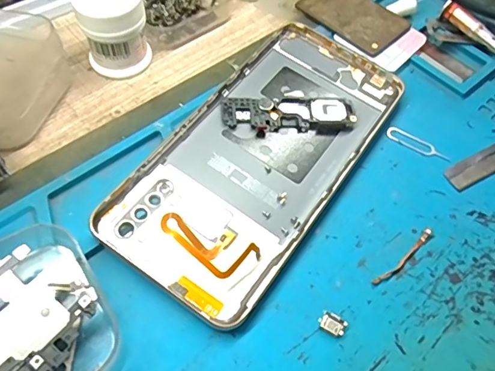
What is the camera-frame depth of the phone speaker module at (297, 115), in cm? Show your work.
Edge pixels: (221, 118), (356, 116)
Real span across the line of sight: about 6.7 cm
Span in the image = sqrt((356 - 221)^2 + (118 - 116)^2) = 135 px
Focal length: about 470 px
Distance = focal length * real span / span in the image = 470 * 6.7 / 135 = 23.3 cm
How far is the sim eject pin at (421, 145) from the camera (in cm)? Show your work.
Edge pixels: (387, 130), (449, 160)
Real span across the line of sight: about 3.5 cm
Span in the image = sqrt((449 - 387)^2 + (160 - 130)^2) = 69 px
Distance = focal length * real span / span in the image = 470 * 3.5 / 69 = 23.8 cm
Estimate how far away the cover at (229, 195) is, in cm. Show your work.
Edge pixels: (339, 43), (157, 284)
Real span across the line of sight: about 14.3 cm
Span in the image = sqrt((339 - 157)^2 + (284 - 43)^2) = 302 px
Distance = focal length * real span / span in the image = 470 * 14.3 / 302 = 22.3 cm
